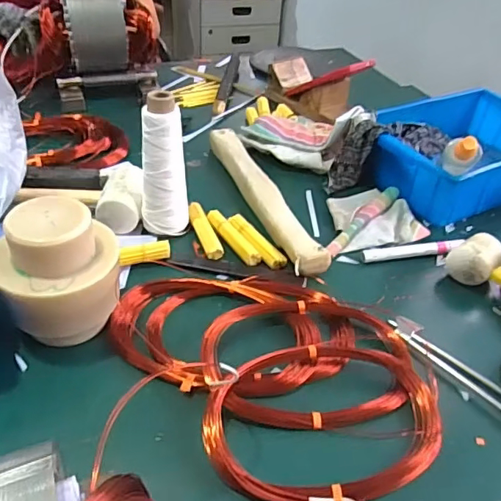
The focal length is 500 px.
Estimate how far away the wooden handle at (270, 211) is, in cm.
68.9
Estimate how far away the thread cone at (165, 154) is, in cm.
59.2
